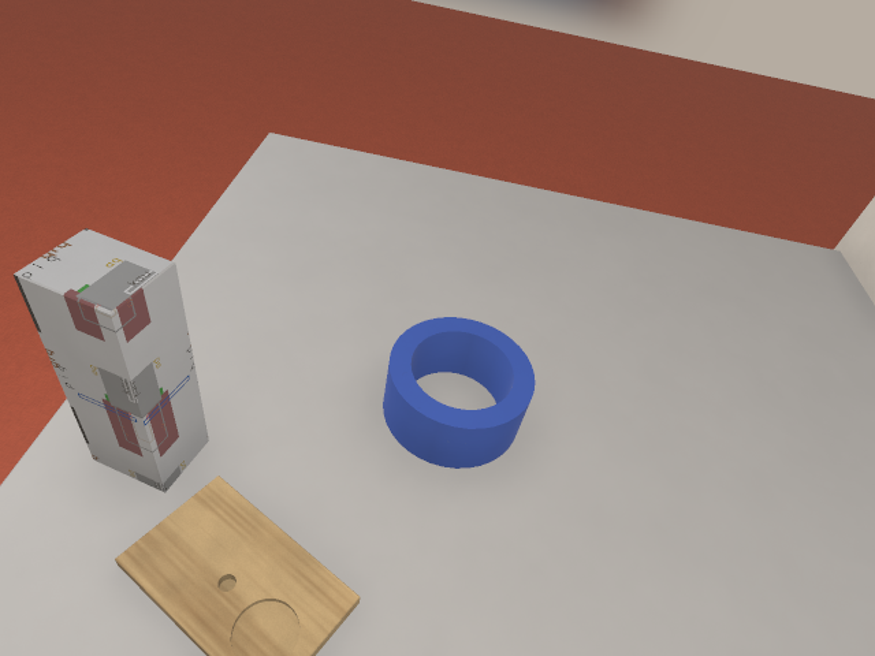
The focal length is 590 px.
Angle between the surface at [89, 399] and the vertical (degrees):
0
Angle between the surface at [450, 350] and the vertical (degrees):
0
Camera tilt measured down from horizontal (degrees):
43
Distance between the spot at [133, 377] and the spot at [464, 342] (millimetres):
241
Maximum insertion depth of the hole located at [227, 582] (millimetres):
7
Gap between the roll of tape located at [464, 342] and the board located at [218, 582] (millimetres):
103
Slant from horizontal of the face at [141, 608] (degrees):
0
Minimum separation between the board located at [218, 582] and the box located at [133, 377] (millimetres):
19
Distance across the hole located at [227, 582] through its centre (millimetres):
10
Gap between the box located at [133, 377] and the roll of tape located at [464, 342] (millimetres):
124
